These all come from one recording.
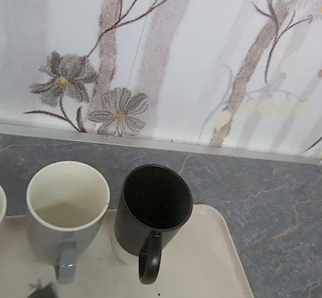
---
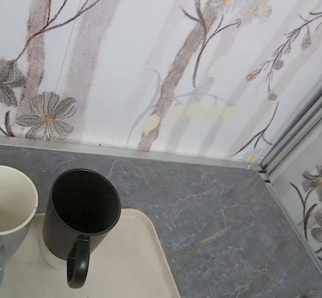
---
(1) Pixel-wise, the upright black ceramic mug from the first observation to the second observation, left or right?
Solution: left
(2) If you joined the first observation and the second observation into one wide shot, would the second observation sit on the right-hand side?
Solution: yes
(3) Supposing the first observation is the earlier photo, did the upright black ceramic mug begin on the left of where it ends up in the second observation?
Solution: no
